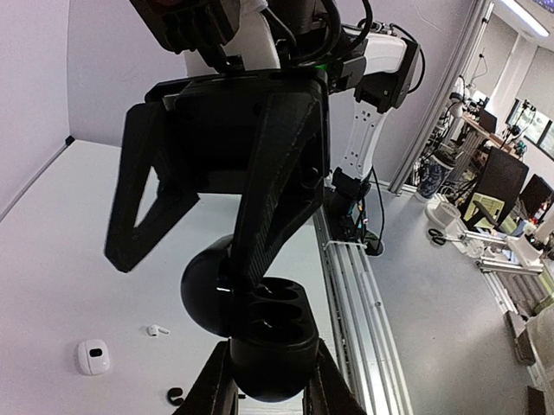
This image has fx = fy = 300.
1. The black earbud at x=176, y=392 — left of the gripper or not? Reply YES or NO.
YES
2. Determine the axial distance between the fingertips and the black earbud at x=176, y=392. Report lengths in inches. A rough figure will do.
5 in
